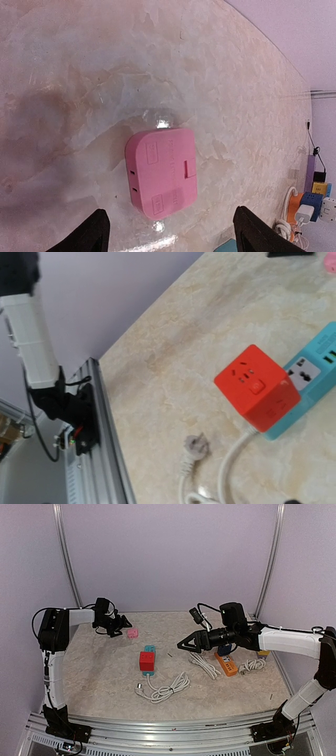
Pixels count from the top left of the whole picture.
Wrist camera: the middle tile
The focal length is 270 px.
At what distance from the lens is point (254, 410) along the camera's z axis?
24.4 centimetres

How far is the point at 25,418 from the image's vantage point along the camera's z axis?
0.805 meters

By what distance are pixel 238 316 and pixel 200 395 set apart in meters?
0.154

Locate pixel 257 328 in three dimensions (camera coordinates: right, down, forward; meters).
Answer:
(0.144, -0.078, 0.405)

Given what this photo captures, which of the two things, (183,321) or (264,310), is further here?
(183,321)

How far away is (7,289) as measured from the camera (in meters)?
0.348

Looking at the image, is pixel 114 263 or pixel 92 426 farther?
pixel 114 263

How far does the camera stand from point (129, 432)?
479 millimetres

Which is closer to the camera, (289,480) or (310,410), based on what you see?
(289,480)

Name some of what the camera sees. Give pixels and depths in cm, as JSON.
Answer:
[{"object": "grey plug", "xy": [195, 446], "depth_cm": 33.8}, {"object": "red cube", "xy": [257, 385], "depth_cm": 24.4}]

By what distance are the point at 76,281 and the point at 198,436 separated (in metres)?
0.508

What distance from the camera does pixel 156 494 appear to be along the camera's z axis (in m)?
0.370

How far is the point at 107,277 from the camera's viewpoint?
2.143 feet

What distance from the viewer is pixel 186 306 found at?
0.571 meters

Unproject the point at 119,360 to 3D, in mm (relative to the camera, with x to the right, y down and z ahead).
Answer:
(-110, -44, 643)

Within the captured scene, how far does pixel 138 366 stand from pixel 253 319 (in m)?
0.263

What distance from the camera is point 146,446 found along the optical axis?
1.418 ft

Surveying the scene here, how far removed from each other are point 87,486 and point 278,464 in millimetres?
354
